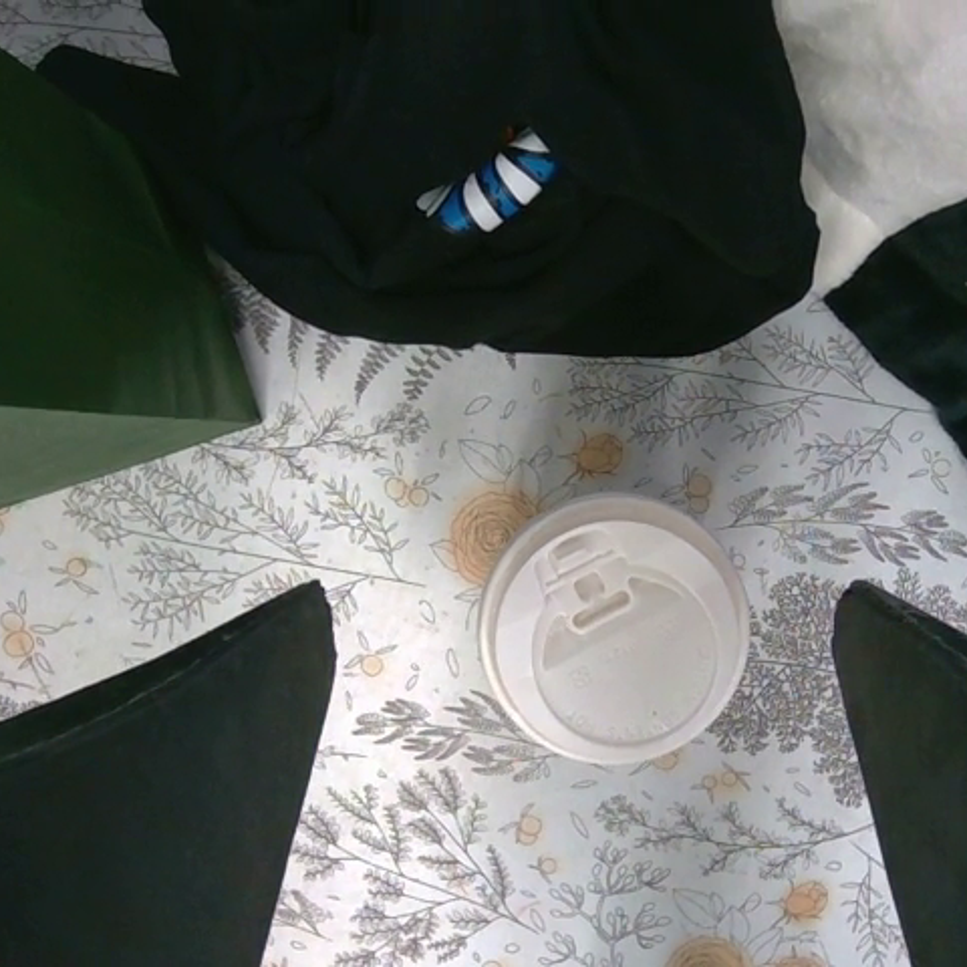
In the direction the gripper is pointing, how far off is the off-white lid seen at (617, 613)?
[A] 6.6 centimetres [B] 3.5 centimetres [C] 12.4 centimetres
A
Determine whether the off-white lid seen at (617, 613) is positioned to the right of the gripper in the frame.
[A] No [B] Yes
B
